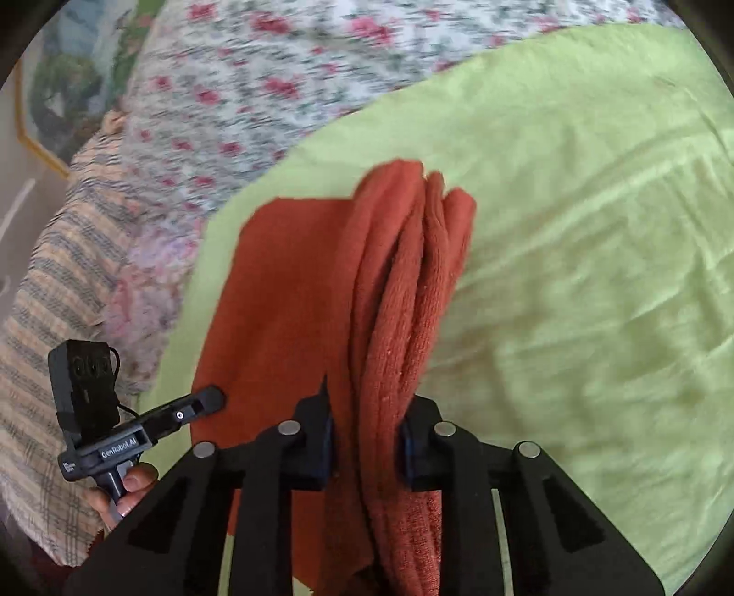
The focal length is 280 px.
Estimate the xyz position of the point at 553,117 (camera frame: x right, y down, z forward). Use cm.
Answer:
(14.5, -14.1, 14.5)

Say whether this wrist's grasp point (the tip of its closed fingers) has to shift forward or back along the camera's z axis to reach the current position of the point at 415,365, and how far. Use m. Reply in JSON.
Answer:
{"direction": "back", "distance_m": 0.041}

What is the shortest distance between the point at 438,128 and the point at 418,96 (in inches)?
2.20

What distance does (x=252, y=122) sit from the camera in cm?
33.0

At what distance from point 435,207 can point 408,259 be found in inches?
1.13

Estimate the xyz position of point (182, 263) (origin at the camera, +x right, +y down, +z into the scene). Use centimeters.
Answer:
(-42.8, -9.0, 56.2)

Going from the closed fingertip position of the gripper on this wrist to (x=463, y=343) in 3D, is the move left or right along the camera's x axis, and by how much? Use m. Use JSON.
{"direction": "right", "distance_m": 0.059}

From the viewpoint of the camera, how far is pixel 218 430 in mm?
184

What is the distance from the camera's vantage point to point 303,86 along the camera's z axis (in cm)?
27.6

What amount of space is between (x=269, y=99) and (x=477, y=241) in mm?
330

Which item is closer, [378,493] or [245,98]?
[378,493]

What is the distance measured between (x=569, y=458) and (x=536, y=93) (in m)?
0.262

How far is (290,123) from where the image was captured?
13.02 inches

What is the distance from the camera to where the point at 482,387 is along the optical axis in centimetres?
14.0

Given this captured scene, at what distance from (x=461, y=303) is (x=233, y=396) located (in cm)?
17.8

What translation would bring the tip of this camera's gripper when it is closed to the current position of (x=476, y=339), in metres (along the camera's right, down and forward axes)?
(0.066, -0.014, 0.028)

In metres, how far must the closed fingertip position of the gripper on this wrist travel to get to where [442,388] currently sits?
0.056

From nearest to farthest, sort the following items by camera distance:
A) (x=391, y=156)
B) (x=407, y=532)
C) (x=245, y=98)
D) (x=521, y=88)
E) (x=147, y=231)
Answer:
(x=407, y=532)
(x=521, y=88)
(x=391, y=156)
(x=245, y=98)
(x=147, y=231)

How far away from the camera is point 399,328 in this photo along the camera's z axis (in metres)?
0.089

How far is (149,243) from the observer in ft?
1.771

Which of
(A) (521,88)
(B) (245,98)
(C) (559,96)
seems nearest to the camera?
(C) (559,96)

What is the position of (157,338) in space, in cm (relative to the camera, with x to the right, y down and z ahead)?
(-49.8, 8.9, 54.3)

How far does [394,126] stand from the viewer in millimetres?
255

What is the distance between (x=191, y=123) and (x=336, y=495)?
50.1cm

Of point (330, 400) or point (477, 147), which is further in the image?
point (477, 147)

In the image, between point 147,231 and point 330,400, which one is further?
point 147,231

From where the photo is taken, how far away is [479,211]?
0.607ft
